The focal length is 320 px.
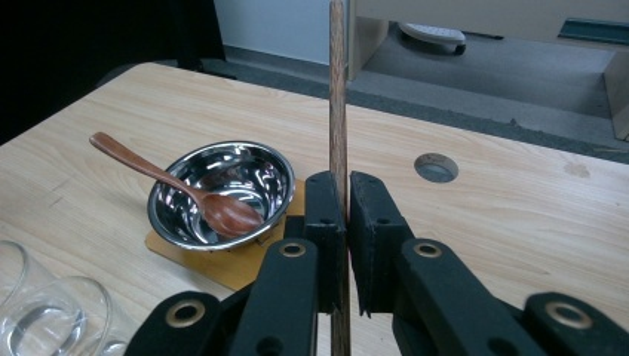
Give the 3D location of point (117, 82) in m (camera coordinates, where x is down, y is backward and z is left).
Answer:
(-0.164, -0.549, 0.336)

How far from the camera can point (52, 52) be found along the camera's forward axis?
51.38 inches

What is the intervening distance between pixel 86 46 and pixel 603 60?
8.220 ft

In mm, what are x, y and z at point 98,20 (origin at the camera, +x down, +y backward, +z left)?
(-696, -1410, 947)

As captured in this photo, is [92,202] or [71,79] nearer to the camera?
[92,202]

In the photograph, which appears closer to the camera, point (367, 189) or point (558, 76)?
point (367, 189)

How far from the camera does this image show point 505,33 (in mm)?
1204

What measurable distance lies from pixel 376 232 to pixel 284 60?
5.861ft

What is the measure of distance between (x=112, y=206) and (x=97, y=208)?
0.02m

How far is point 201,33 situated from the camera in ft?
4.84

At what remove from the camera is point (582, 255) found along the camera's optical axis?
11.42 inches

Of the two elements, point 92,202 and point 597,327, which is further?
point 92,202

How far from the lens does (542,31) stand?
114.5 cm

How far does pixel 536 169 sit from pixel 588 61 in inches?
71.97

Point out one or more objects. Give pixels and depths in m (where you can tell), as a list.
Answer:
- orange coaster [230, 267]: 0.293 m
- stick [337, 89]
- brown wooden spoon [150, 166]: 0.307 m
- bowl [224, 187]: 0.345 m

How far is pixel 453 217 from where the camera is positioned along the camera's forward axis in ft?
1.07

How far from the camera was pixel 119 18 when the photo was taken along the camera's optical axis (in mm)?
1487

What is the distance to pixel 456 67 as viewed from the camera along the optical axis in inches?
65.74
